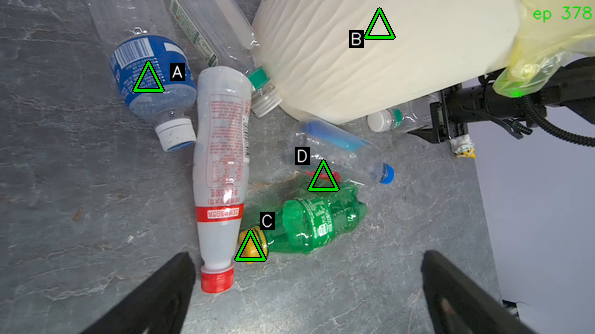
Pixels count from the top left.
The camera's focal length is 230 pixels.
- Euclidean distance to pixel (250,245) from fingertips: 15.0 centimeters
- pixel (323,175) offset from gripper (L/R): 3.0 centimeters to the right
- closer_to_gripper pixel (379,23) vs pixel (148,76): Pixel (379,23)
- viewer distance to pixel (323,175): 29.9 centimeters
